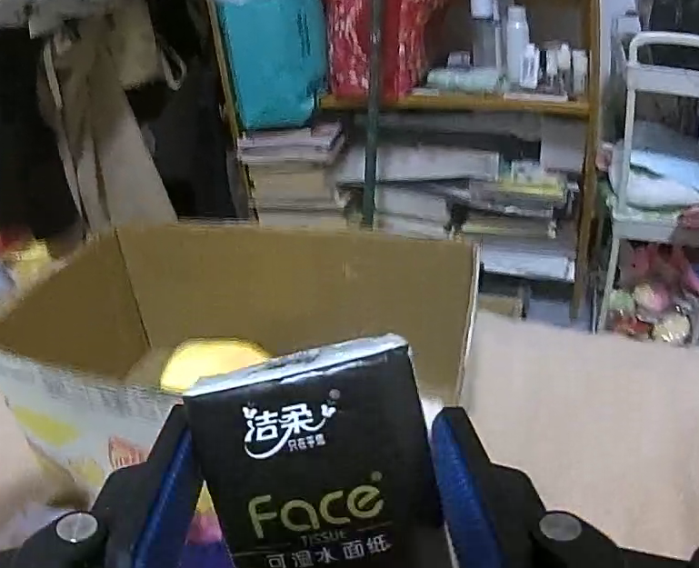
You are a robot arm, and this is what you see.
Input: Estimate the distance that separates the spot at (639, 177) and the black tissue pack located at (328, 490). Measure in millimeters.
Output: 815
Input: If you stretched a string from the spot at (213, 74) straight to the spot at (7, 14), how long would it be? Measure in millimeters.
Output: 482
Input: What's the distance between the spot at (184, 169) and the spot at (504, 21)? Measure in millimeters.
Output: 751
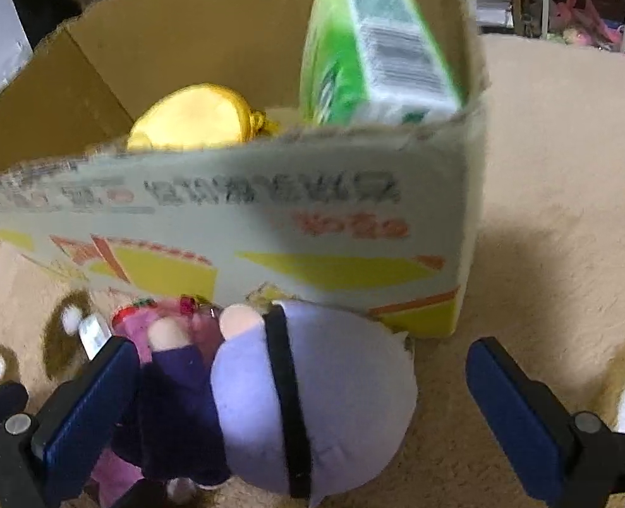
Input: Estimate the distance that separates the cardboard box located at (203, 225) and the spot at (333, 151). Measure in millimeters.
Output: 47
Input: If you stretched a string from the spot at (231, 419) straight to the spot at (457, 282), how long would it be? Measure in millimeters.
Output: 73
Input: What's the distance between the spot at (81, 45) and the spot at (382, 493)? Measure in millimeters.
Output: 309
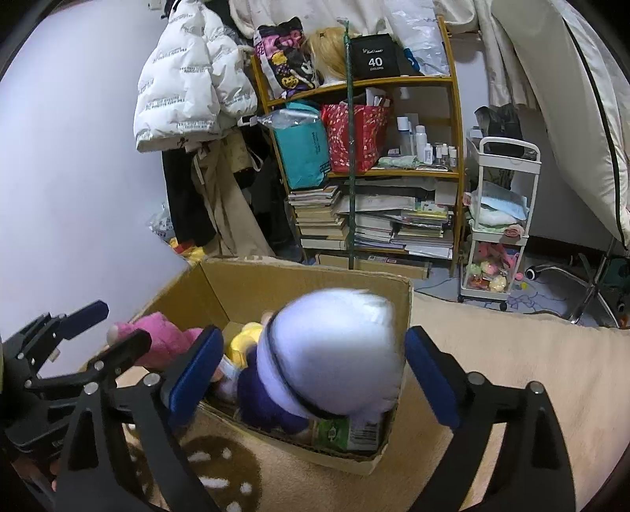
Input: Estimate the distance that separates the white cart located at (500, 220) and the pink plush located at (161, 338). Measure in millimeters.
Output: 791
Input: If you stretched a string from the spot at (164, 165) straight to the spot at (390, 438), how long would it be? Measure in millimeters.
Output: 1105
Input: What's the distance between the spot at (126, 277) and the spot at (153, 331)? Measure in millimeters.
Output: 1101
